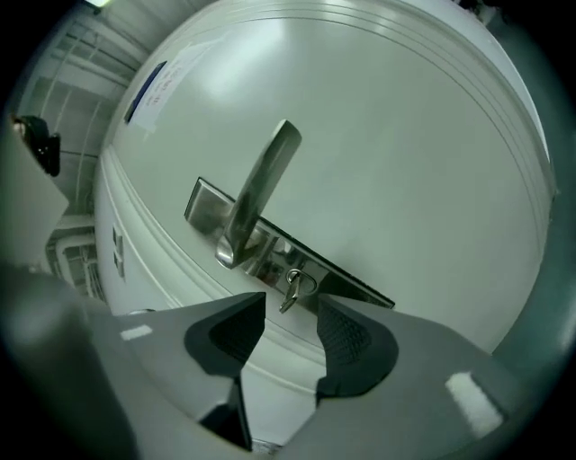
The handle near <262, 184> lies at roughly 89 mm from the camera.
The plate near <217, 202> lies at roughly 158 mm from the camera.
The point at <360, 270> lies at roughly 143 mm from the camera.
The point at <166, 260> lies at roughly 196 mm from the camera.
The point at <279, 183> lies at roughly 147 mm from the camera.
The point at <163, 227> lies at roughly 200 mm from the camera.
